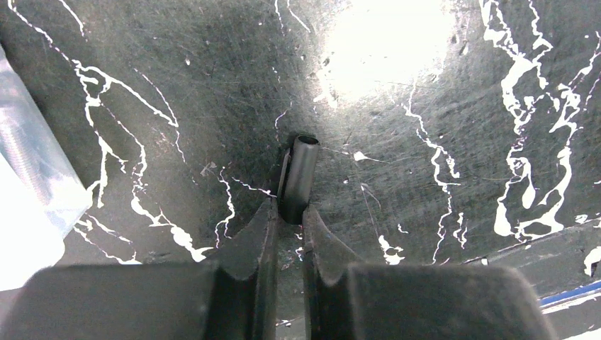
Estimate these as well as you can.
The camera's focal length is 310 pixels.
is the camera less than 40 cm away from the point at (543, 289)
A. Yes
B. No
A
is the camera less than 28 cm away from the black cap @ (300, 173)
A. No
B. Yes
B
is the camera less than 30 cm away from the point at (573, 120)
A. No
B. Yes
B
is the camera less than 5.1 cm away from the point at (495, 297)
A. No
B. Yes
B
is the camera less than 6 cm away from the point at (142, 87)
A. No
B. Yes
A
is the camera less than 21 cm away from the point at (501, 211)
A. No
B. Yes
B
